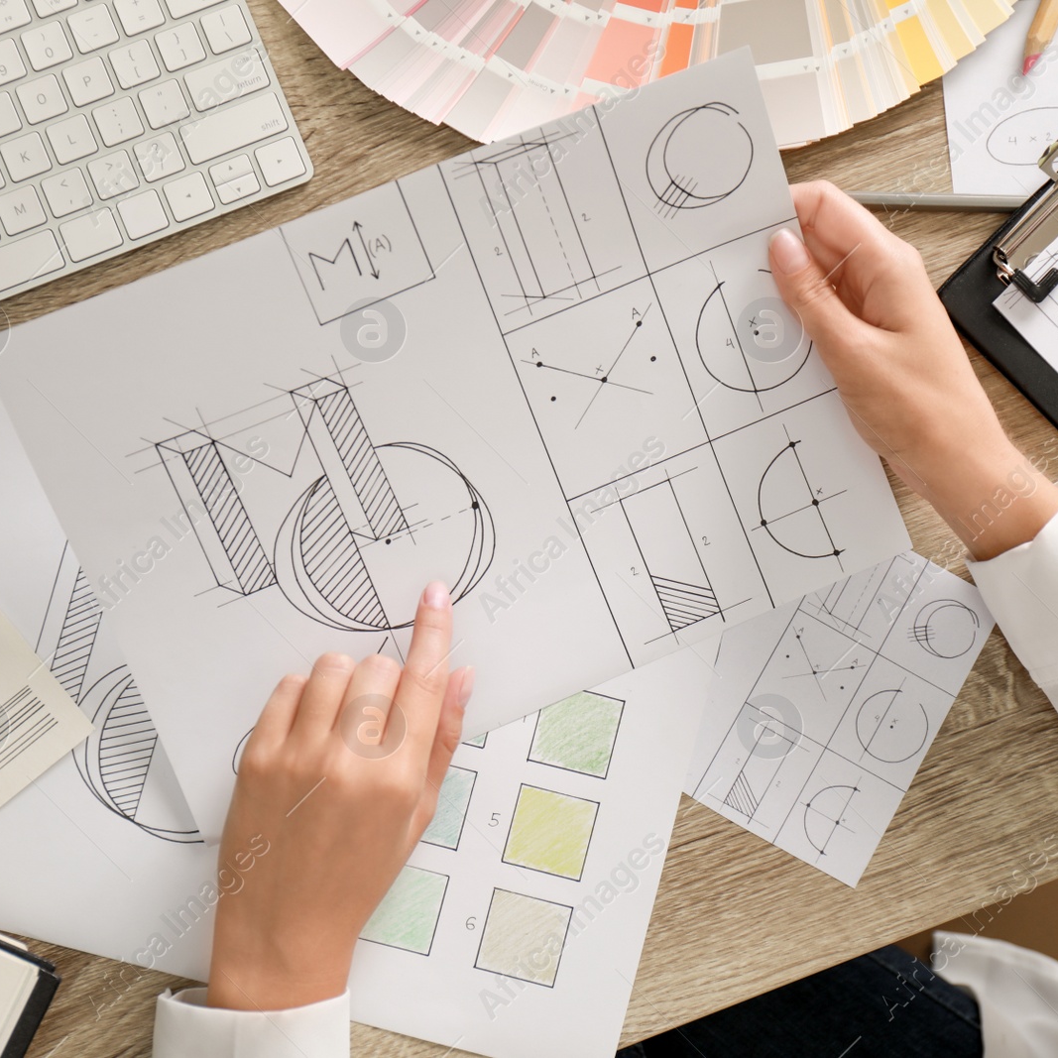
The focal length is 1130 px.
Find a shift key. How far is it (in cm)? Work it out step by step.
Location: (233, 127)
Opposite edges: (187, 145), (281, 110)
Size in pixels = √((281 - 187)² + (145 - 110)²) = 100 px
True size ≈ 4.6 cm
Distance = focal length · true size / size in pixels = 1130 · 4.6 / 100 = 52.0 cm
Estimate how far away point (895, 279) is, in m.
0.511
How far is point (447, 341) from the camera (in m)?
0.506
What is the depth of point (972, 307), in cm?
53.1
